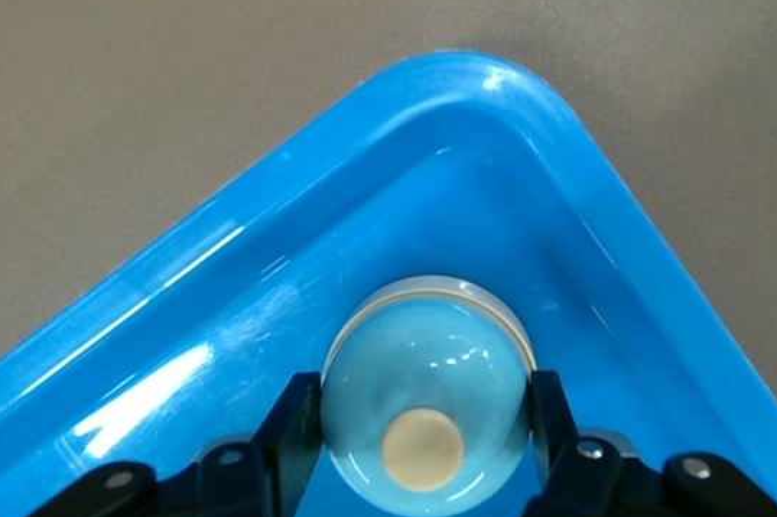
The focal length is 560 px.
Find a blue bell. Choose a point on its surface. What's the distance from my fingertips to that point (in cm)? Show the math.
Where the fingertips would meet: pixel (424, 396), depth ≈ 16.4 cm
Blue bell: pixel (423, 371), depth ≈ 13.7 cm
Forward = object depth - fingertip depth = 13.7 - 16.4 = -2.7 cm
Right of the fingertips ≈ 0.2 cm
Down from the fingertips ≈ -1.6 cm
Total distance = √(forward² + right² + down²) = √((-2.7)² + 0.2² + (-1.6)²) = 3.1 cm
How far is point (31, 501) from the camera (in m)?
0.180
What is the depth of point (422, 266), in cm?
17.1
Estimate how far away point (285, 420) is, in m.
0.129
